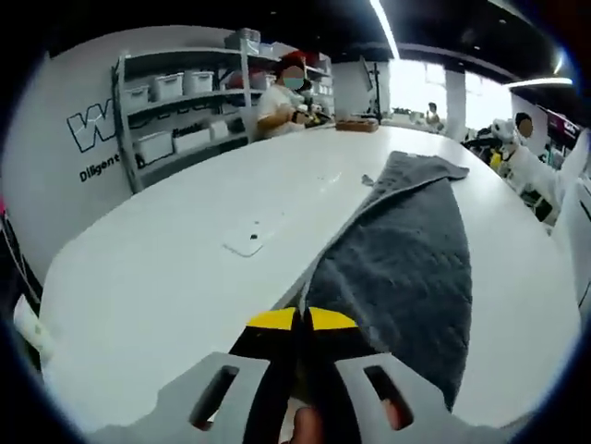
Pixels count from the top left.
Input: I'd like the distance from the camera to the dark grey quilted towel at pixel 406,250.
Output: 188mm
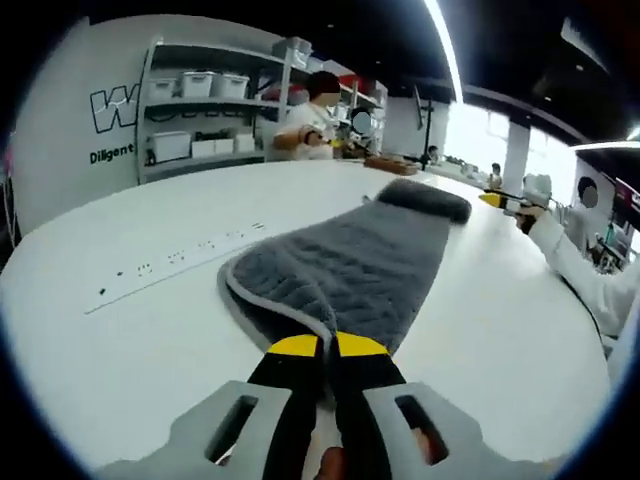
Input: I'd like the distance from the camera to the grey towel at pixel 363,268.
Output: 205mm
